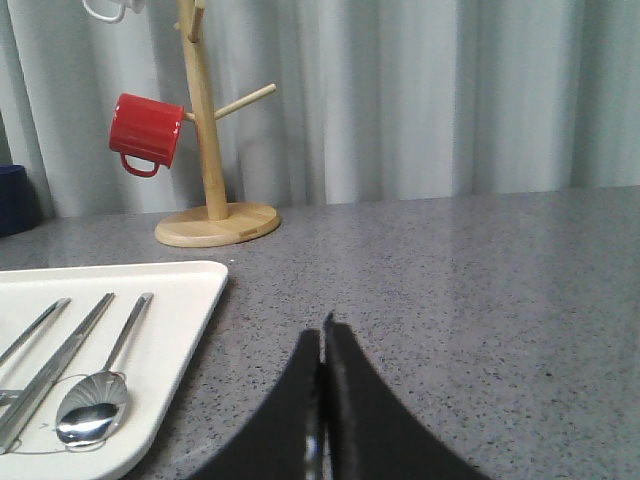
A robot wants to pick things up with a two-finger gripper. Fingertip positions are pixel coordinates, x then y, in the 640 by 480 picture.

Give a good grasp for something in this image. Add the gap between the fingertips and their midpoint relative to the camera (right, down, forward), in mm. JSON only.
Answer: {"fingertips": [[91, 366], [134, 363]], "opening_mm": 28, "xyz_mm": [-134, 89, 326]}

